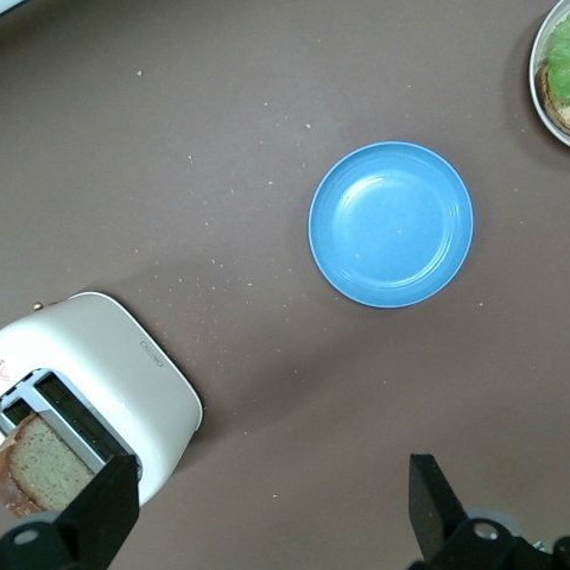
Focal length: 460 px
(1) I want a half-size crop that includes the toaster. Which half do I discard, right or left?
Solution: right
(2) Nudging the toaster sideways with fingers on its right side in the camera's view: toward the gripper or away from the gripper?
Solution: away from the gripper
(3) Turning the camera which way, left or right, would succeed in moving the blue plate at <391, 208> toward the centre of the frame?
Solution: right
